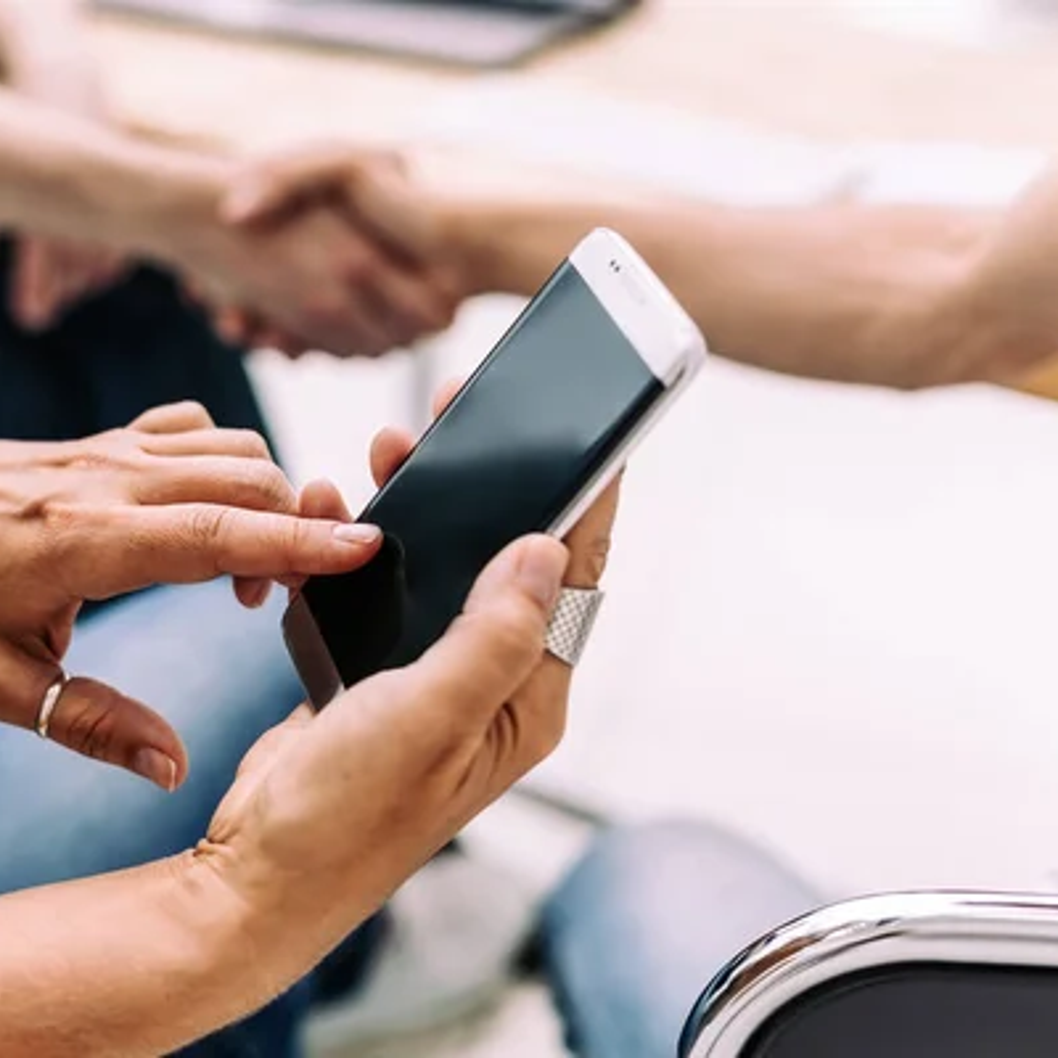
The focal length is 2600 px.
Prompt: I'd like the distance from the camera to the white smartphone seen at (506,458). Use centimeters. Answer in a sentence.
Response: The white smartphone seen at (506,458) sits 66.8 centimeters from the camera.

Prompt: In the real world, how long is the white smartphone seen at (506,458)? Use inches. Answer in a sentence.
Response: Along its longest axis, the white smartphone seen at (506,458) measures 5.4 inches.

